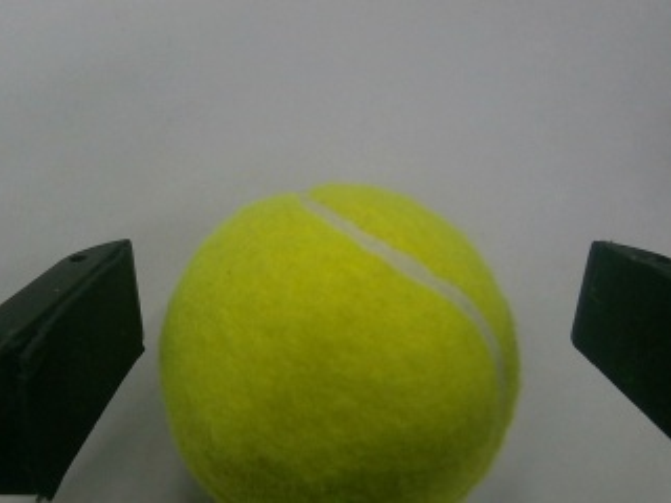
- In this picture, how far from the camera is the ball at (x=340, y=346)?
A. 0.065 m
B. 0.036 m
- A
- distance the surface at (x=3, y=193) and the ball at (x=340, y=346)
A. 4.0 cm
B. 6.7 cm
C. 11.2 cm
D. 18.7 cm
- C
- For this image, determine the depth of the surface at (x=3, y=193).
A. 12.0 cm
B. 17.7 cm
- A
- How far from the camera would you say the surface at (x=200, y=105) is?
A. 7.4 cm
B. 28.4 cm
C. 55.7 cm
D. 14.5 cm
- D
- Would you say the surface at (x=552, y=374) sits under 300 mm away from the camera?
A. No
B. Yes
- B
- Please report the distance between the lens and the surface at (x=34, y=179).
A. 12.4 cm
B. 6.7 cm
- A
